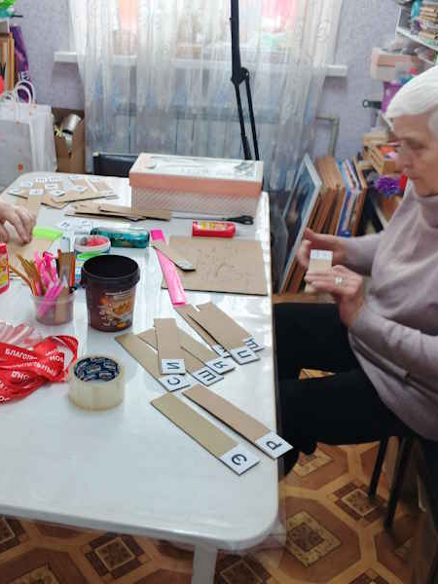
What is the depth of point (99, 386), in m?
0.989
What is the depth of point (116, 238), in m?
1.545
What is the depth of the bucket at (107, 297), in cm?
120.4
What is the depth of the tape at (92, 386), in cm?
101.3
